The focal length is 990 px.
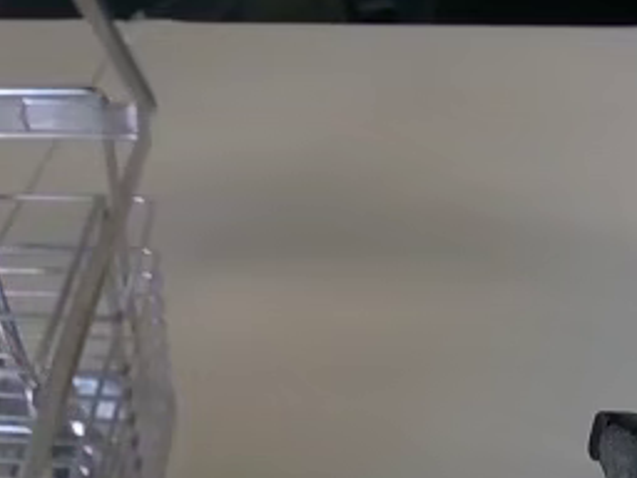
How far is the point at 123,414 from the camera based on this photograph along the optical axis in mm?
287

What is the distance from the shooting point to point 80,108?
288 mm

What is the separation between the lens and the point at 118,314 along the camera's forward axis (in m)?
0.282

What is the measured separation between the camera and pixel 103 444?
273 millimetres

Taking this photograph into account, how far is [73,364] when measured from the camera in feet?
0.674

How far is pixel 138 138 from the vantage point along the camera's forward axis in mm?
276

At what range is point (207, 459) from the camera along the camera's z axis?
1.178ft
